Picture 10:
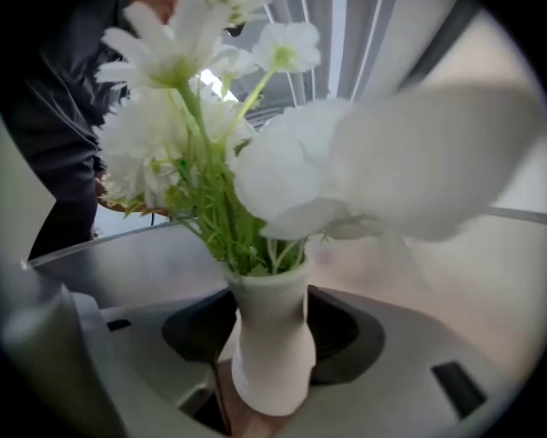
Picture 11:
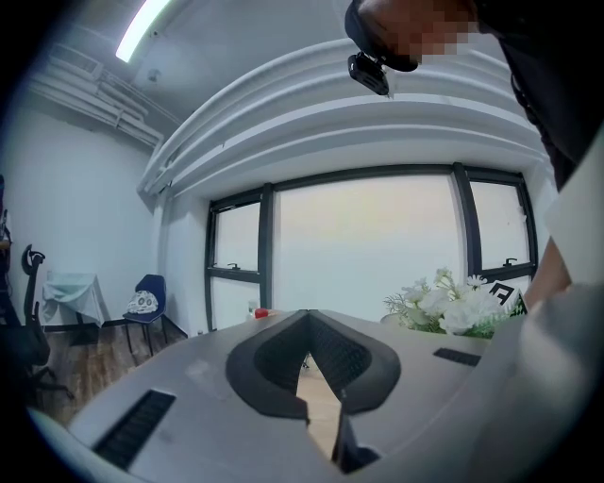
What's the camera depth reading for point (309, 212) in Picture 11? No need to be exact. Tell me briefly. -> Depth: 4 ft.
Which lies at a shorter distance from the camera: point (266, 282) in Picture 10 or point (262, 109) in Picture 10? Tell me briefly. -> Pretty sure it's point (266, 282) in Picture 10.
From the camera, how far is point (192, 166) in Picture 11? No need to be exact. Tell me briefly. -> That's 4 ft.
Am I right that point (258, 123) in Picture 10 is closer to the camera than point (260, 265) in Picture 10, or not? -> No
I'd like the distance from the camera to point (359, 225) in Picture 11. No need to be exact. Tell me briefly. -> That's 3 ft.
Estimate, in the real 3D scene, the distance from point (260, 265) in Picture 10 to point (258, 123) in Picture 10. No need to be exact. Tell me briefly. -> About 10 ft, straight-line.
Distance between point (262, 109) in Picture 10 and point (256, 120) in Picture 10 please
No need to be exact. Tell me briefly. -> Best guess: 1 ft.
